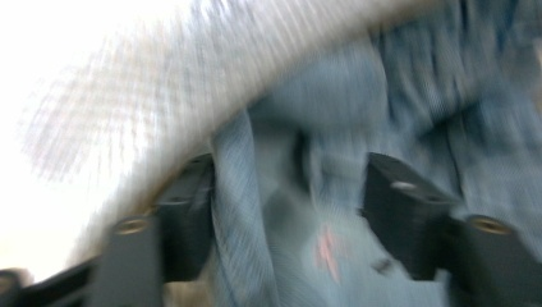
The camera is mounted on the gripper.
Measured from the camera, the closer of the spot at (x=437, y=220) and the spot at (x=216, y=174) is the spot at (x=437, y=220).
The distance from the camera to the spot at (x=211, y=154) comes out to 0.103 m.
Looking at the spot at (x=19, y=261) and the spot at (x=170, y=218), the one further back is the spot at (x=19, y=261).
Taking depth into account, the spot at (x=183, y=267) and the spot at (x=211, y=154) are 0.042 m apart.
